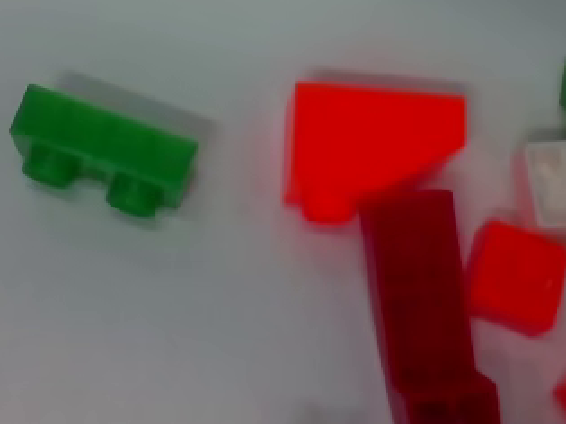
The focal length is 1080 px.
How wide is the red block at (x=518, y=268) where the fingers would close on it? About 0.7 inches.
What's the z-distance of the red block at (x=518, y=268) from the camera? I'd estimate 7.8 inches.
